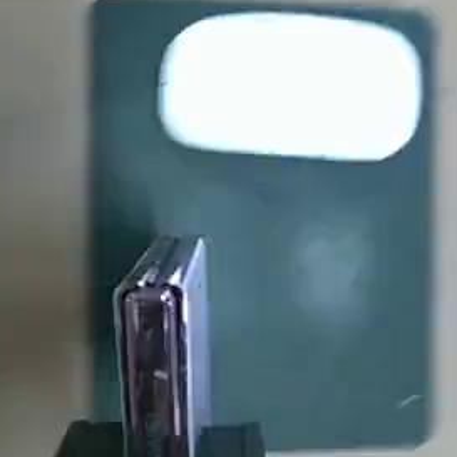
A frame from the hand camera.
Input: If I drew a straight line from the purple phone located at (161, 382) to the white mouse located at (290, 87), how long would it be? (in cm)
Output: about 19.1 centimetres
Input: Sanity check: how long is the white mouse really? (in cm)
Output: about 11.8 centimetres
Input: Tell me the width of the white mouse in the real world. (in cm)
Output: about 6.2 centimetres
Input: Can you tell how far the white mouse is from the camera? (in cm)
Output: about 28.0 centimetres
